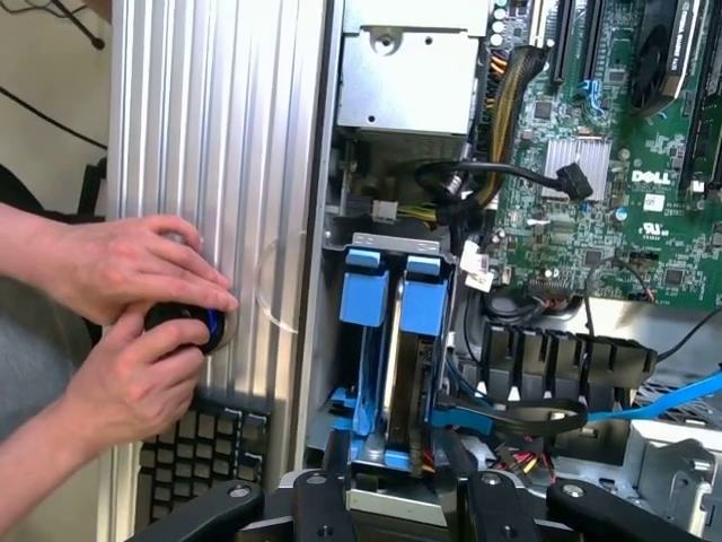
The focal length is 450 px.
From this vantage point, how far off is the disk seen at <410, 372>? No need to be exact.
236 millimetres
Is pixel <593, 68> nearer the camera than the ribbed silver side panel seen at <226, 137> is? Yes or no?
yes
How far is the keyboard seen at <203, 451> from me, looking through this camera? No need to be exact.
399 millimetres
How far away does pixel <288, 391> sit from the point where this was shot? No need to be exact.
417 millimetres
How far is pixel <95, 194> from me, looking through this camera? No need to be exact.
1355 millimetres
